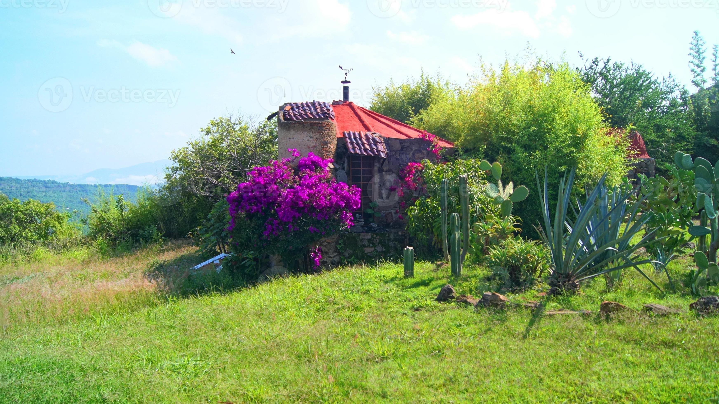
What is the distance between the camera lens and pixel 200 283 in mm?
8633

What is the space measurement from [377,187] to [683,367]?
25.4 ft

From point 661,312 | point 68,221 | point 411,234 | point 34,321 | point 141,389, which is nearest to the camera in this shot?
point 141,389

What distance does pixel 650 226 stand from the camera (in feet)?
20.6

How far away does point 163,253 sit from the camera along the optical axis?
13641mm

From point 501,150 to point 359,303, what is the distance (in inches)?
263

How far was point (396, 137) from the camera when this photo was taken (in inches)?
468

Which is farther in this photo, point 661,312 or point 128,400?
point 661,312

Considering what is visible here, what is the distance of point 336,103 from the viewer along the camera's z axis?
14.2m

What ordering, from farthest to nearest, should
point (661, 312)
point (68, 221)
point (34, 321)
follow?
point (68, 221) → point (34, 321) → point (661, 312)

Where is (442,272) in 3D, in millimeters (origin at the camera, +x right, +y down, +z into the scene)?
(1324, 1132, 7594)

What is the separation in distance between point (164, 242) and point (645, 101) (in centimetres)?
1962

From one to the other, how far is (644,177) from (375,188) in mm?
5562

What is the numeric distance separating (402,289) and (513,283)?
1513 mm

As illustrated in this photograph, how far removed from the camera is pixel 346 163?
11.0m

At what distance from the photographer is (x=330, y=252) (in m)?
10.1

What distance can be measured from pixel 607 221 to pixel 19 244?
55.9 ft

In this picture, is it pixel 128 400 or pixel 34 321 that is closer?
pixel 128 400

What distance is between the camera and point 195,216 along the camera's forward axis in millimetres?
16156

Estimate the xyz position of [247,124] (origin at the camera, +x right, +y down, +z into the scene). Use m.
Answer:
(-3.74, -2.60, 15.80)

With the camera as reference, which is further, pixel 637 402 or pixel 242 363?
pixel 242 363

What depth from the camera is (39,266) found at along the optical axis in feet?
42.4

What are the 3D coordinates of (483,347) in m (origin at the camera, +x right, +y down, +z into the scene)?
(1.17, 1.38, 4.46)
